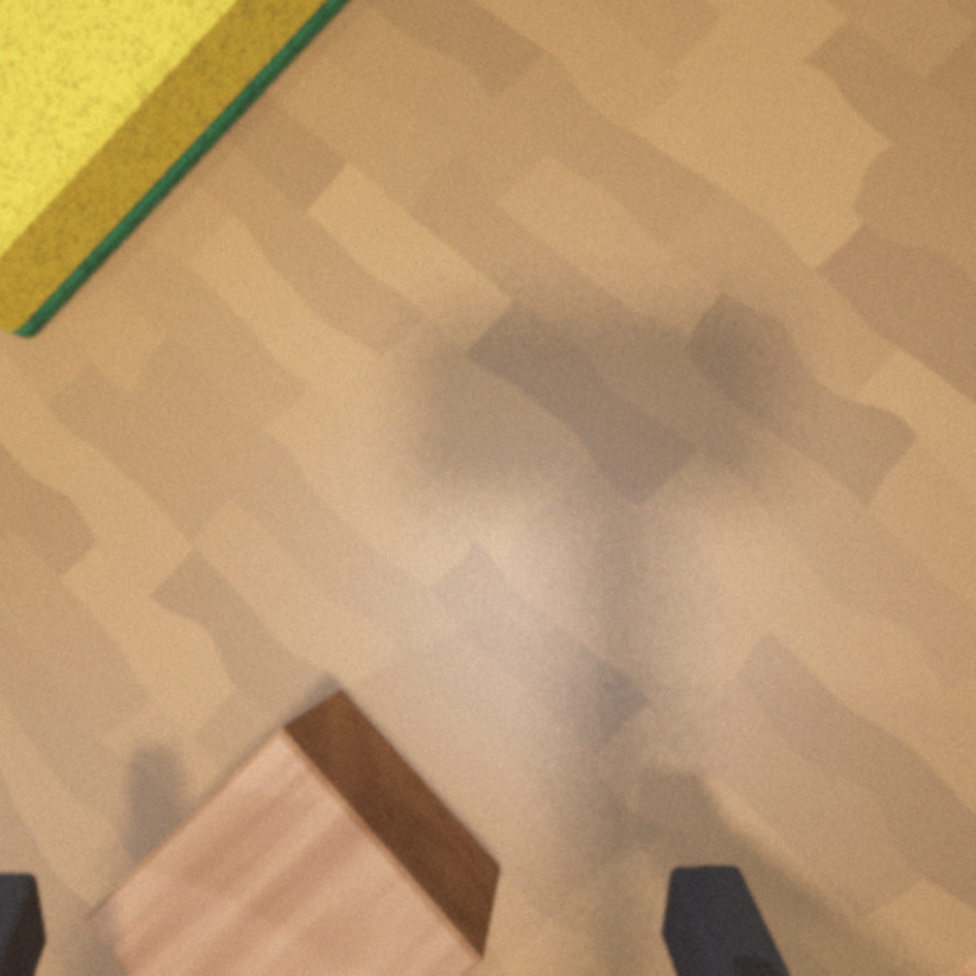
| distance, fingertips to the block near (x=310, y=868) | 1.4 cm |
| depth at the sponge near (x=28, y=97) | 18.5 cm |
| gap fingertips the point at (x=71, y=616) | 9.7 cm |
